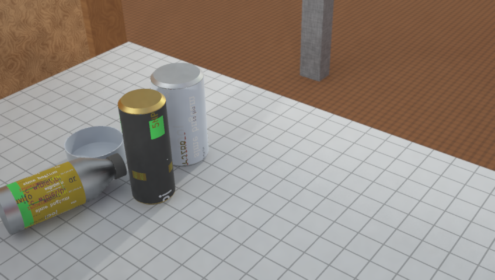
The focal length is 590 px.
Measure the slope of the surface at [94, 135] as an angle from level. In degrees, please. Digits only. 90
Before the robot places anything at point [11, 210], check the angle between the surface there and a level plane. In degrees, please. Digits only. 57
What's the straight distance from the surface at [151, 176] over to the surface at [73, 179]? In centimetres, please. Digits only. 8.9
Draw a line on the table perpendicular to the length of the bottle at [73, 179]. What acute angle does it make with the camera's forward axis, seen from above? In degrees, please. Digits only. 37
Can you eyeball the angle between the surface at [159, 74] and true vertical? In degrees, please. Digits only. 90
